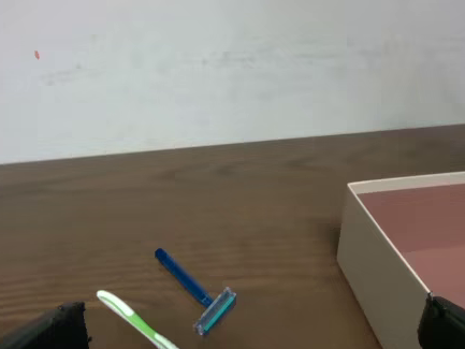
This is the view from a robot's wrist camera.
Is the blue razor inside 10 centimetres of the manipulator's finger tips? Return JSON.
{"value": false}

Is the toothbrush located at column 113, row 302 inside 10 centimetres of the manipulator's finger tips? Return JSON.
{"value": false}

